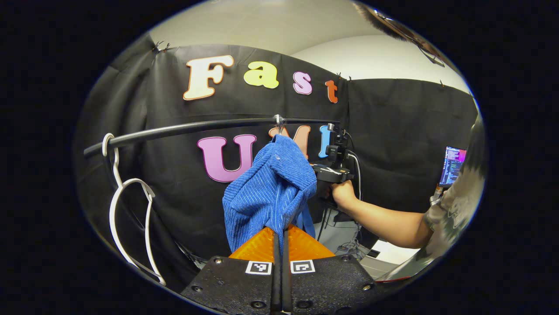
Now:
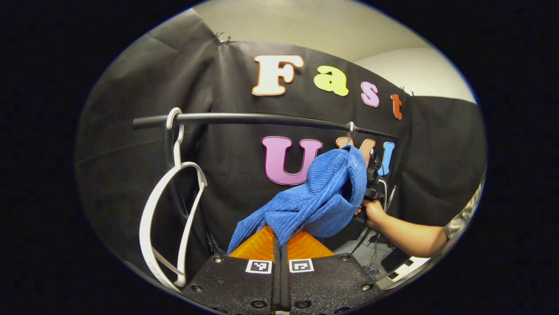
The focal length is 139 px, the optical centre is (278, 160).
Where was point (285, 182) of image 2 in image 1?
[228, 180]
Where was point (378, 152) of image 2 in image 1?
[315, 136]
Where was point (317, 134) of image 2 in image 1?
[249, 129]
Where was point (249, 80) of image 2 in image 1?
[181, 86]
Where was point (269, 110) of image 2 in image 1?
[200, 113]
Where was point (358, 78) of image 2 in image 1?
[290, 69]
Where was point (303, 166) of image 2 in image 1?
[241, 162]
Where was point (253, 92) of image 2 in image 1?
[184, 97]
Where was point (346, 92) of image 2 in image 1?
[276, 84]
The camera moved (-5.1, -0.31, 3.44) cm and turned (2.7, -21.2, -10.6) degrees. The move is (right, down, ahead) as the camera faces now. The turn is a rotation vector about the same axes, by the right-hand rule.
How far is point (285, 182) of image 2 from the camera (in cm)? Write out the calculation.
Match in image 1: (228, 180)
Lens distortion: small
Corrected for the turn = (228, 180) rotated by (-2.7, 21.2, 10.6) degrees = (278, 181)
Parallax in x = 278 - 285 = -7 px, too small to triangulate
Depth ≈ 70.0 cm
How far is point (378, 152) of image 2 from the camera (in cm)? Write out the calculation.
Match in image 1: (315, 136)
Lens distortion: too large to triangulate
Depth ≈ 78.3 cm
